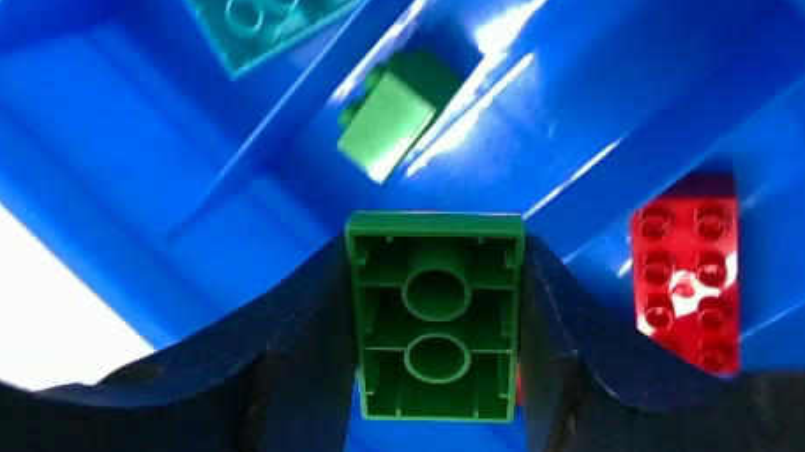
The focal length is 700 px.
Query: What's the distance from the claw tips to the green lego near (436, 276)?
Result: 0.010 m
